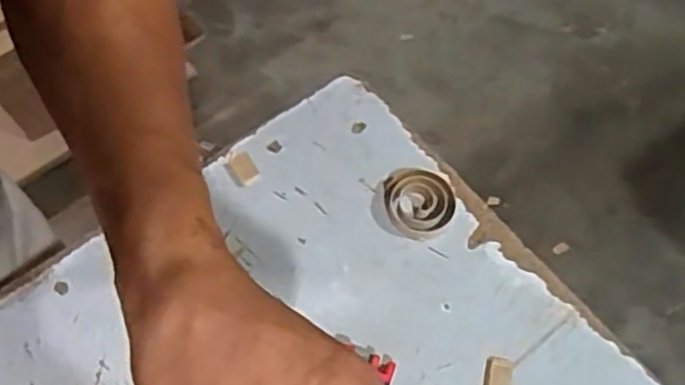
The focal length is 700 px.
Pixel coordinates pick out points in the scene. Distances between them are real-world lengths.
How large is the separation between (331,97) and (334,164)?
0.205 feet

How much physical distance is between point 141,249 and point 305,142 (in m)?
0.31

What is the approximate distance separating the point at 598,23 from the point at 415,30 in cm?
44.3

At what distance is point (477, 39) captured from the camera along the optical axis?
1795mm

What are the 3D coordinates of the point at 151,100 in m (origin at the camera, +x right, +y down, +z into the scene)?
(-0.080, -0.038, 0.300)

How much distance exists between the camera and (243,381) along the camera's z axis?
0.22 m

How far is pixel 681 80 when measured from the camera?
64.03 inches

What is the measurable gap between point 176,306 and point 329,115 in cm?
35.1

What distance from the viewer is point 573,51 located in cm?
169.8

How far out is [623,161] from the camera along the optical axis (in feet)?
5.14

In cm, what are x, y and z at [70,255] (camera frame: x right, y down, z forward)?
(-19.4, 4.6, 50.7)

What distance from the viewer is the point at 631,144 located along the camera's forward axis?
5.183 feet

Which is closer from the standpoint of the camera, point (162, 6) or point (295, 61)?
point (162, 6)

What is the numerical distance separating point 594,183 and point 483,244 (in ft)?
3.77

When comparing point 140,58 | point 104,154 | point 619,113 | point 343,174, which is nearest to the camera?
point 104,154

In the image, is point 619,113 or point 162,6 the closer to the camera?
point 162,6

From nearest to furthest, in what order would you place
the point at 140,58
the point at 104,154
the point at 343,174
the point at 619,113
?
1. the point at 104,154
2. the point at 140,58
3. the point at 343,174
4. the point at 619,113

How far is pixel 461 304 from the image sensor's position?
480 millimetres

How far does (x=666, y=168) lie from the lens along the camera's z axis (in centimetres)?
152.8

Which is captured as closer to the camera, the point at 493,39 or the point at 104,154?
the point at 104,154

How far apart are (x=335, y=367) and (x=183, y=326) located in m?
0.05

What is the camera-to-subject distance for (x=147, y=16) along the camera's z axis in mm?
334

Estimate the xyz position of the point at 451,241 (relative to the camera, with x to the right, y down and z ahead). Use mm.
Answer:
(79, 36, 503)
